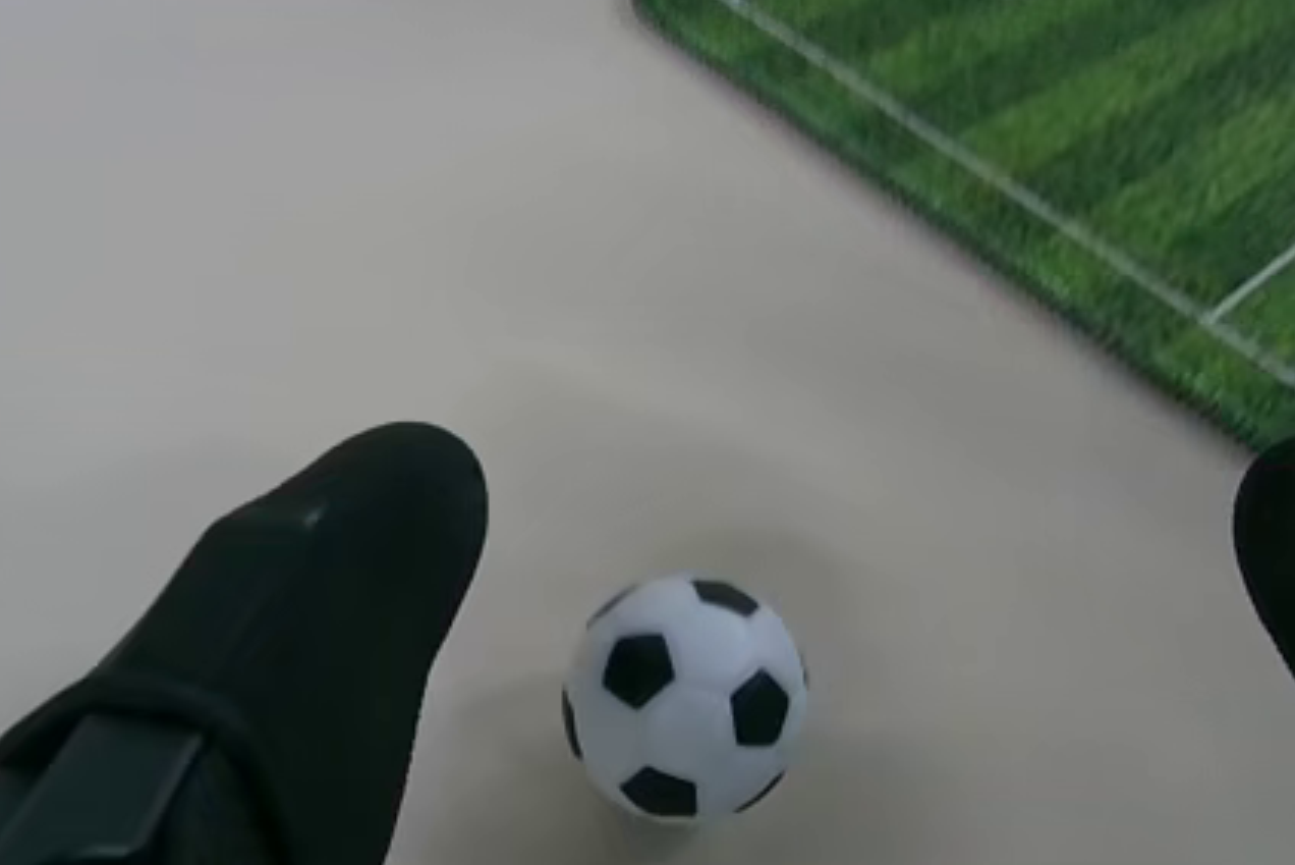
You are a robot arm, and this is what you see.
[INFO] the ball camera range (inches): 4.1
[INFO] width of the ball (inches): 0.8
